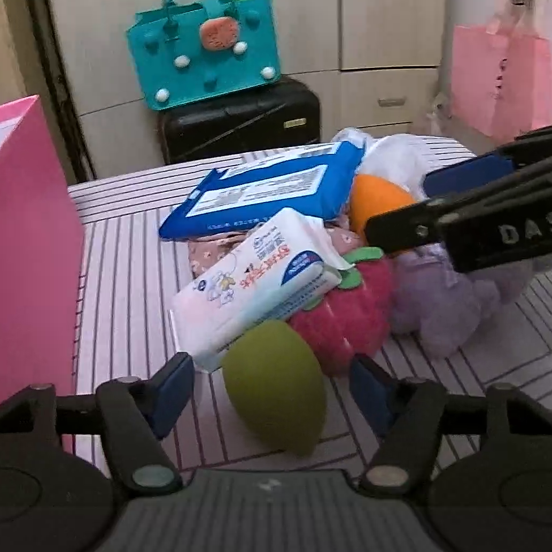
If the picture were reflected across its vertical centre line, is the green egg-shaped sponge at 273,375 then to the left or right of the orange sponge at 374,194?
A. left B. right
B. right
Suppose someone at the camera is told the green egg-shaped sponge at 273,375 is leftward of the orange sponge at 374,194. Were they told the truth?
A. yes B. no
A. yes
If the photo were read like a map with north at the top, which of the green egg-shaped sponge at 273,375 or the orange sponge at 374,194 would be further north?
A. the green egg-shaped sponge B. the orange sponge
B. the orange sponge
